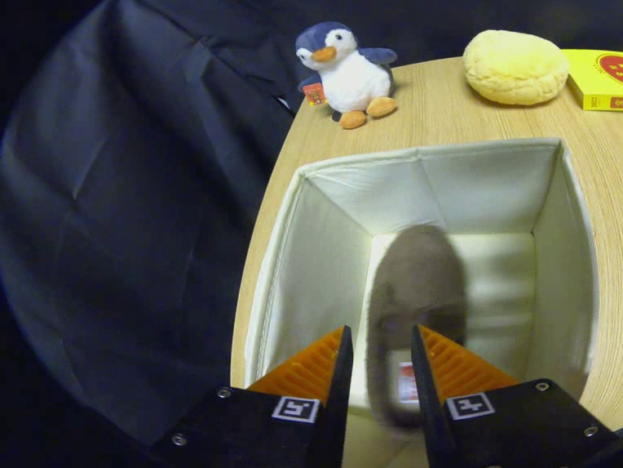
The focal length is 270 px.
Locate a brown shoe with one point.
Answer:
(417, 286)

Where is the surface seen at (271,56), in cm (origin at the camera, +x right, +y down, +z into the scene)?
(-16.8, -60.6, 64.9)

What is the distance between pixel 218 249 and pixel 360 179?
702 mm

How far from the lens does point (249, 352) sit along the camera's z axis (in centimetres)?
16.7

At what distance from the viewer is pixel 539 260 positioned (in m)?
0.18

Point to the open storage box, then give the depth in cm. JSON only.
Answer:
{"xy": [567, 188], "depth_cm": 9.8}

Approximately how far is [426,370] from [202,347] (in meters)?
0.78

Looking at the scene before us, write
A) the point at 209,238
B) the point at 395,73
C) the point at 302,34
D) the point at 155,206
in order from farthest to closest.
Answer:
the point at 209,238 → the point at 155,206 → the point at 395,73 → the point at 302,34

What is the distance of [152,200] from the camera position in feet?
2.11

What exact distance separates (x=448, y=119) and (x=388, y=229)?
24.0 cm

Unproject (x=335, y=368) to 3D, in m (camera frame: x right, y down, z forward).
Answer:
(0.007, 0.068, 0.105)

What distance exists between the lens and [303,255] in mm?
210

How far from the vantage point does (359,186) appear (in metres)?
0.21

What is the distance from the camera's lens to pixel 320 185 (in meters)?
0.22

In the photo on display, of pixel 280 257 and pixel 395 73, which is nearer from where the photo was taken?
pixel 280 257

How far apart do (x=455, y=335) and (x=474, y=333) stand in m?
0.02

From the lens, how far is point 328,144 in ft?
1.56

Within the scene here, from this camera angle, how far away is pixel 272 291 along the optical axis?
0.602 feet

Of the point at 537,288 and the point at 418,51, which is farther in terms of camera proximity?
the point at 418,51
